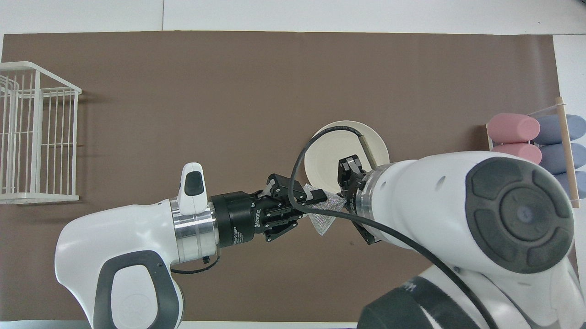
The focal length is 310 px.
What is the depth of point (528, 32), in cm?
90.0
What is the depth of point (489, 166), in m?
0.20
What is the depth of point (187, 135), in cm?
87.4
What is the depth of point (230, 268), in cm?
82.4
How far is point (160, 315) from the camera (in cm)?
33.9
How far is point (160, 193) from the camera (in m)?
0.84
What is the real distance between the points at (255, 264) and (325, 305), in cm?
21.1
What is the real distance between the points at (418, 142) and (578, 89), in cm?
48.3
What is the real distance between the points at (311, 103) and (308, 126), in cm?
6.7
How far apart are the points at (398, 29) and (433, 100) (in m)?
0.23
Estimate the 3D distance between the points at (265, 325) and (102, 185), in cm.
57.2
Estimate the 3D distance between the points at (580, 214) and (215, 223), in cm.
98.1
